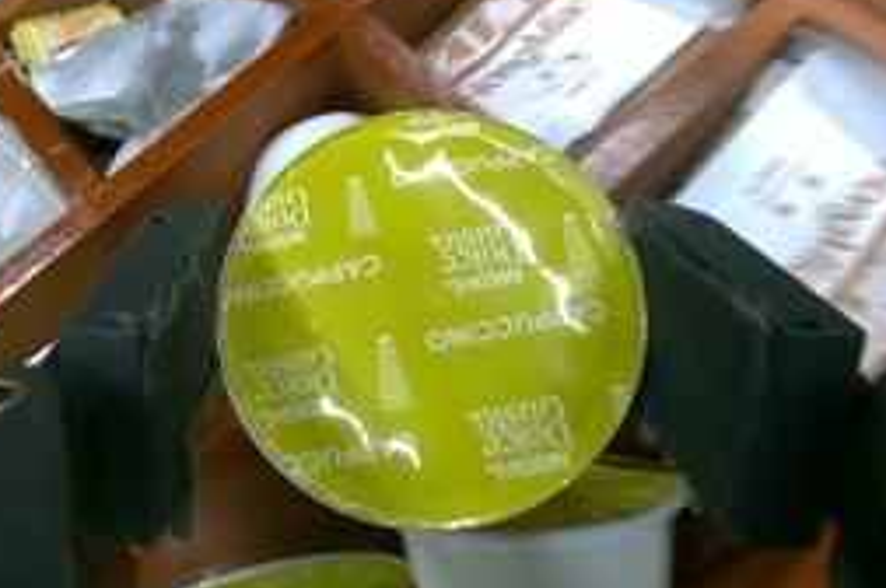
From the camera's view, which side of the packet at (866, 180) faces away from the round green-lidded coffee capsule at (432, 327), left or right, so a sideways reach there won't hit the round green-lidded coffee capsule at (432, 327)?
right
If the two objects were actually the same size, which would look smaller in the image, the round green-lidded coffee capsule at (432, 327) or the packet at (866, 180)?
the packet
If you cut the photo vertically between the round green-lidded coffee capsule at (432, 327) and the packet at (866, 180), would the packet at (866, 180) be on the left-hand piece?
no
Suppose someone stood far beyond both objects, looking straight back toward the camera. Which would be farther from them, the packet at (866, 180) or the round green-lidded coffee capsule at (432, 327)?
the round green-lidded coffee capsule
